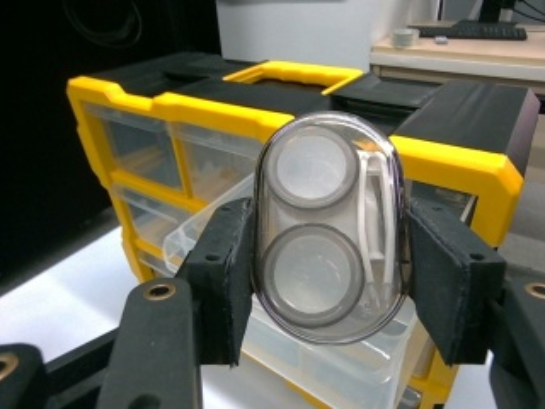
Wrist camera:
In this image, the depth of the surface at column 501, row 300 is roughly 0.07 metres.
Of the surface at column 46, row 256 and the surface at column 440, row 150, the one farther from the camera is the surface at column 46, row 256.
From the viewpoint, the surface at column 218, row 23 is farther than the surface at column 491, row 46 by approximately 0.38 metres.
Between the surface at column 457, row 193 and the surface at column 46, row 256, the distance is 1.64 metres.
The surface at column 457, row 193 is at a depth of 0.19 metres.
